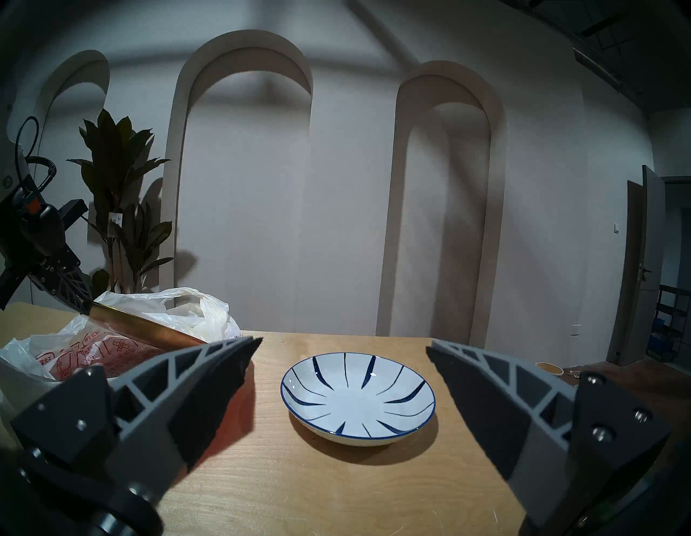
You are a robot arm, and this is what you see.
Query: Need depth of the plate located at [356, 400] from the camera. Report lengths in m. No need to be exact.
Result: 0.37 m
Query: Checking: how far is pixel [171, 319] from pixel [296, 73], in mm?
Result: 1742 mm
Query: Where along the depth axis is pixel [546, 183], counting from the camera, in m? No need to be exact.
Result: 1.71 m
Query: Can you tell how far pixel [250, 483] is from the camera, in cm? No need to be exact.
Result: 22 cm
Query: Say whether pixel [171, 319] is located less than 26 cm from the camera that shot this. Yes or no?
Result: no
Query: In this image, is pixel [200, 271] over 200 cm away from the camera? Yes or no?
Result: no
